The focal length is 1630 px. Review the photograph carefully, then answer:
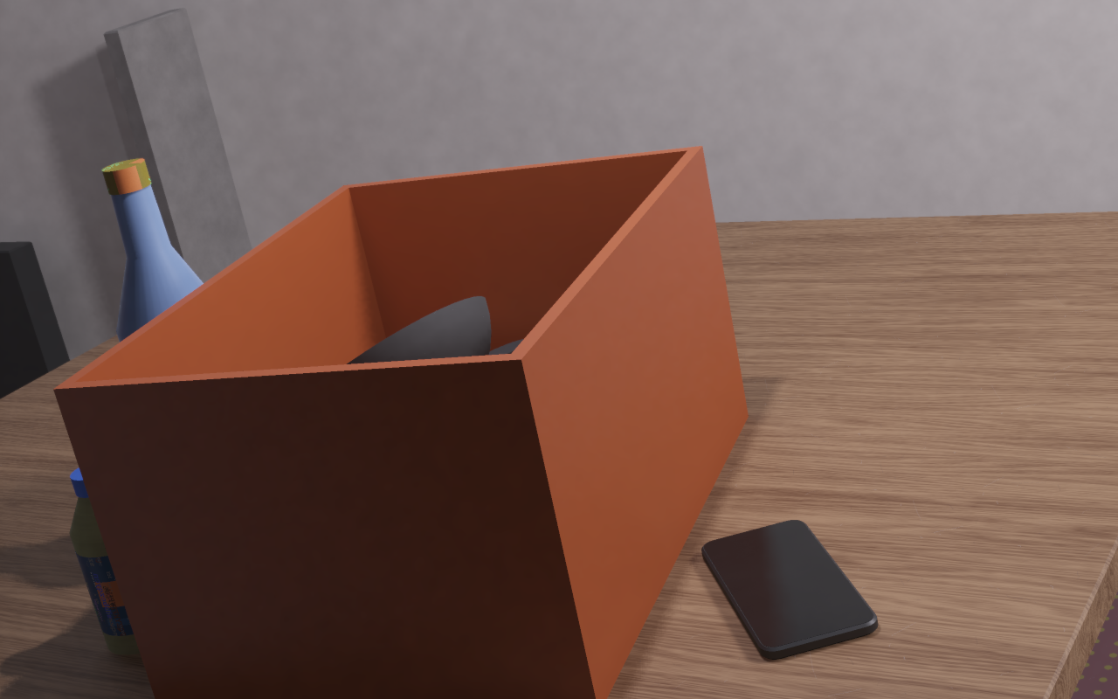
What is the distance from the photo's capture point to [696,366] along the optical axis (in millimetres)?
1150

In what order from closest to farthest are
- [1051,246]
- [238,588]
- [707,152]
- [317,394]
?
[317,394] → [238,588] → [1051,246] → [707,152]

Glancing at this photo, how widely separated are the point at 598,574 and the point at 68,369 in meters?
0.97

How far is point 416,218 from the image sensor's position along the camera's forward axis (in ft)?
4.23

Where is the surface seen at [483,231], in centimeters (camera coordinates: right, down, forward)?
(-5.9, -9.3, 127.4)

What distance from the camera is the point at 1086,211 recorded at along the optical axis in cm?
323.4

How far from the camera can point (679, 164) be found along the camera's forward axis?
3.808 ft

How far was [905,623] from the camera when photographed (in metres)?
0.95

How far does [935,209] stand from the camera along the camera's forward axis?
331.5 cm

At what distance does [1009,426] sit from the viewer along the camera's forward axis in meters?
1.17

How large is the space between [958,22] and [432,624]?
250.6 centimetres

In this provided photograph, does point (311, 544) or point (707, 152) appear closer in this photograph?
point (311, 544)

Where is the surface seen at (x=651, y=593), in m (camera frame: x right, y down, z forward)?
(0.058, 0.154, 1.026)

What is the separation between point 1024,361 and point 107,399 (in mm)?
703

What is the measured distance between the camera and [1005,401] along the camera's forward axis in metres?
1.21

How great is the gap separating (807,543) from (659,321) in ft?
0.57

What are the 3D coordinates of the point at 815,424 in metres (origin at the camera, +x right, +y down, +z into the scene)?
(0.195, 0.057, 1.236)

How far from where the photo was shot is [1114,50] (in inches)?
122.12

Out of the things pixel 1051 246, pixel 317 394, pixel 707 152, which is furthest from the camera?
pixel 707 152

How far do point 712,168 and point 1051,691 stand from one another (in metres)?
2.60

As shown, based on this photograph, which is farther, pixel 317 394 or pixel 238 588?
pixel 238 588

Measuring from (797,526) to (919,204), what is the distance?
7.735ft
